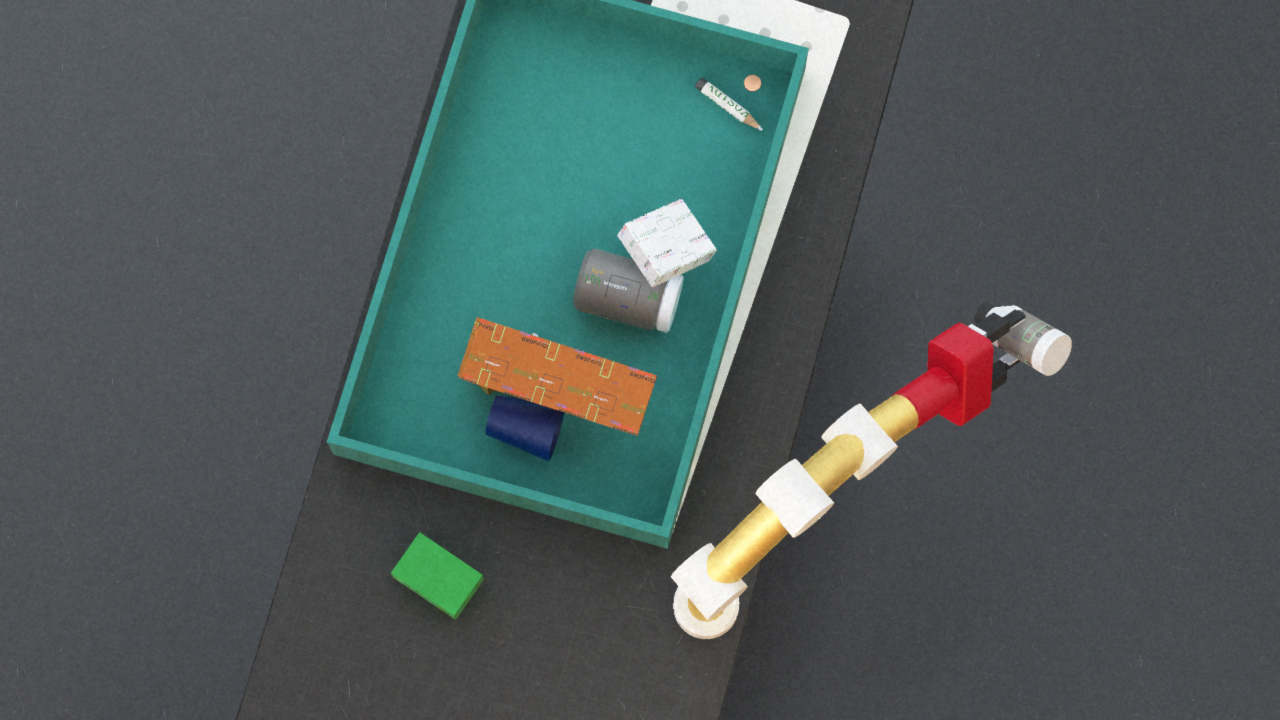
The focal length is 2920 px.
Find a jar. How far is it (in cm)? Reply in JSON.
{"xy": [624, 292], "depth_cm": 333.3}
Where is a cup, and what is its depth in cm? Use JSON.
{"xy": [525, 425], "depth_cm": 330.9}
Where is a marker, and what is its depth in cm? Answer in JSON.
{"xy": [726, 103], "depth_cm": 344.5}
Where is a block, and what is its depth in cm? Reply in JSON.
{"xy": [437, 576], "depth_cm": 330.4}
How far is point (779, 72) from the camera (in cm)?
346.9
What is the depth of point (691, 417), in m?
3.373
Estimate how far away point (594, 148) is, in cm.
344.8
